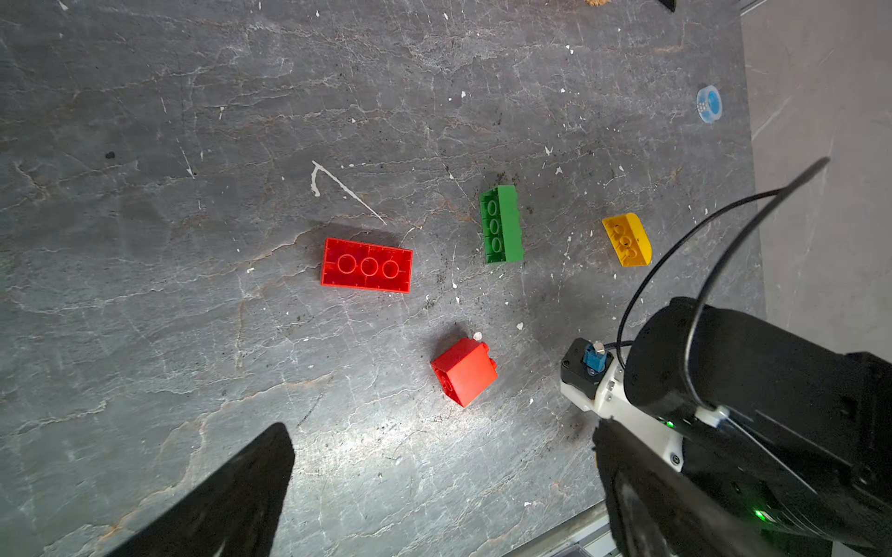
Operator: What depth does the camera see the long red brick at <366, 264> at?
Robot: 231 mm
Operator: Fingertips to the small red brick at <465, 372>, what's the distance?
Robot: 155 mm
Operator: Where does the green brick at <501, 224> sit, left or right, with respect to the gripper?
Robot: right
Operator: Forward gap along the gripper's axis between gripper tips and the round-topped yellow brick at <626, 239>?
Robot: 281 mm
Operator: If I'm looking through this camera, how far away is the green brick at <501, 224>?
Robot: 273 mm
